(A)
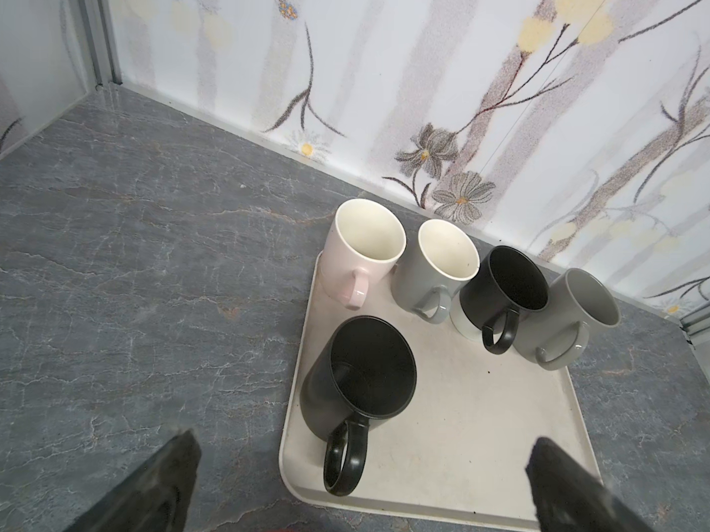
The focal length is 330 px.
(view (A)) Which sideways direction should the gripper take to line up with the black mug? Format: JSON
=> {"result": "right"}
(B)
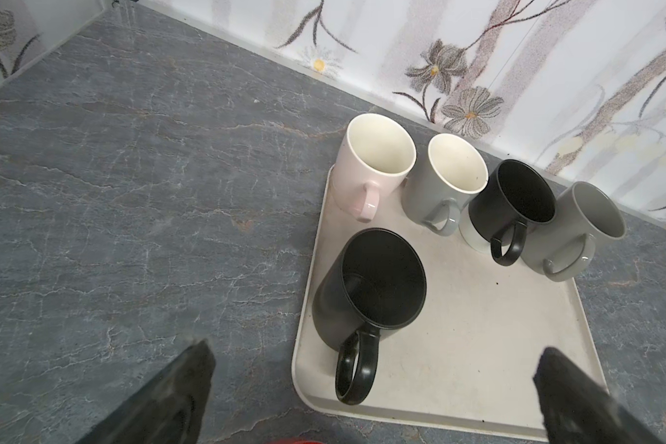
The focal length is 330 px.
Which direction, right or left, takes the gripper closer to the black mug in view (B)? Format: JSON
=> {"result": "right"}
